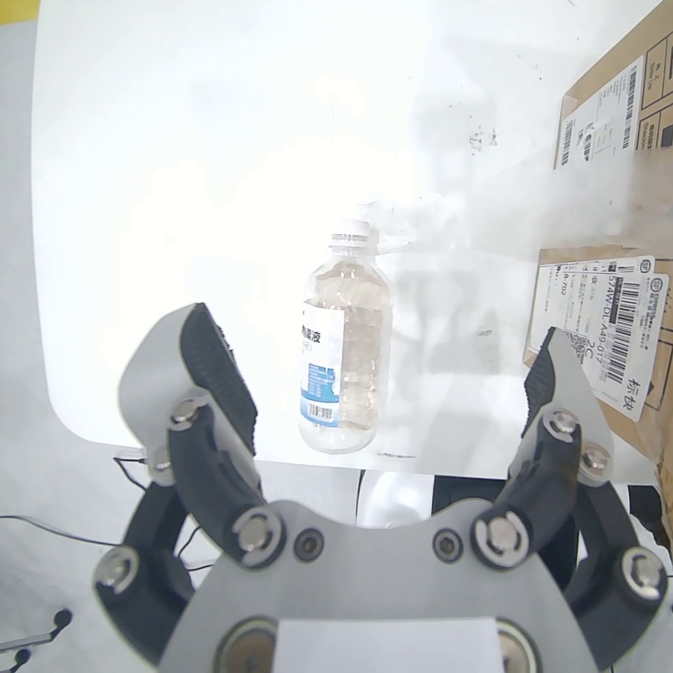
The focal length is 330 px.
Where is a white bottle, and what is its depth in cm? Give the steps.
Location: (347, 307)
Opposite edges: (342, 453), (349, 219)
Size in pixels = √((349 - 342)² + (453 - 219)²) = 234 px
True size ≈ 18.2 cm
Distance = focal length × true size / size in pixels = 330 × 18.2 / 234 = 25.7 cm
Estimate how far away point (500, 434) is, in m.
0.317
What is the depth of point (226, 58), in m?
0.264
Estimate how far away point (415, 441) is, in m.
0.320
